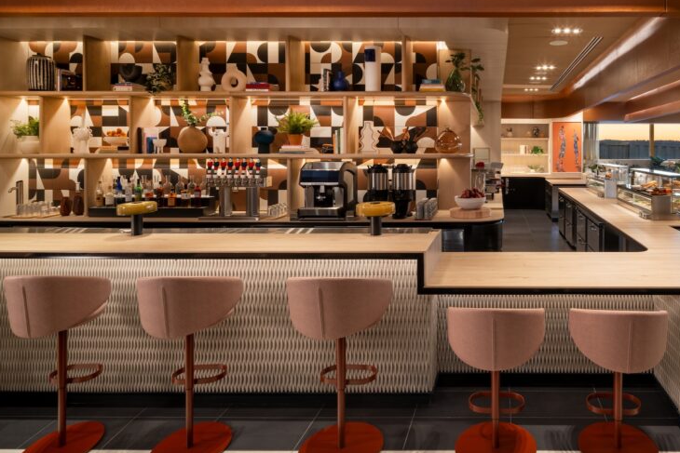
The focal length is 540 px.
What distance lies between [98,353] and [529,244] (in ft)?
24.1

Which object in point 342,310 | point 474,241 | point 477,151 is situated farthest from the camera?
point 477,151

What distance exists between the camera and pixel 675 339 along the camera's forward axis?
2.92 metres

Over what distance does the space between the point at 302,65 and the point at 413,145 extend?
1457 millimetres

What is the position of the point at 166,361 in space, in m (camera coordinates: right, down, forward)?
(-1.05, 0.82, 3.48)

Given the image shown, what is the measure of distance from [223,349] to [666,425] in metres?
2.60

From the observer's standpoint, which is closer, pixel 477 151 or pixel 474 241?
pixel 474 241

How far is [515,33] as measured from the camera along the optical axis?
20.9 feet

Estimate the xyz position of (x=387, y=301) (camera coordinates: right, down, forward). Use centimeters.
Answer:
(25, 38, 275)

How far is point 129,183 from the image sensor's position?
19.4 feet

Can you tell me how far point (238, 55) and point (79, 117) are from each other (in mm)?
1814

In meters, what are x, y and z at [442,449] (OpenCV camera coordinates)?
(0.53, 1.15, 2.80)

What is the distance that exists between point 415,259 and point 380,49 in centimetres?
318

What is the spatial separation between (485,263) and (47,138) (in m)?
4.84

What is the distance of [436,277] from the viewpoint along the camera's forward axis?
3077 millimetres

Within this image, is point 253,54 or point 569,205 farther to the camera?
point 569,205

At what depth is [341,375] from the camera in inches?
110

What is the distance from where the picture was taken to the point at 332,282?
8.65 feet

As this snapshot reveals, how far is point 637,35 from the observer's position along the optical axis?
636 cm

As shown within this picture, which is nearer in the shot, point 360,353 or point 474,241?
point 360,353

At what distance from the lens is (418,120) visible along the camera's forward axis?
5656 mm

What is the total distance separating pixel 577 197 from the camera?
7386 mm

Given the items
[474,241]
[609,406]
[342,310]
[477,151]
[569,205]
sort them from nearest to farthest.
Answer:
[342,310] → [609,406] → [474,241] → [569,205] → [477,151]
